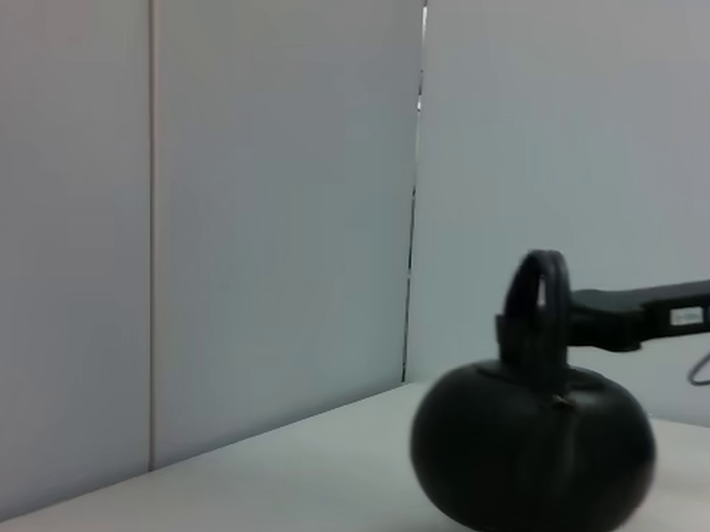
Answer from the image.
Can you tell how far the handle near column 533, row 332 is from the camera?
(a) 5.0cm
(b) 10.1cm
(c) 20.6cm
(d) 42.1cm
(d)

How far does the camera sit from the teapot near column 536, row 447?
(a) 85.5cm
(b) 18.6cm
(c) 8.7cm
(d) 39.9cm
(d)

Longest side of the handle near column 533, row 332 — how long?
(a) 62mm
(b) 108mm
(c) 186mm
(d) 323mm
(a)

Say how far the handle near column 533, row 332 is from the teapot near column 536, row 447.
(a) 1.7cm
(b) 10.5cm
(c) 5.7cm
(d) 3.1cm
(c)

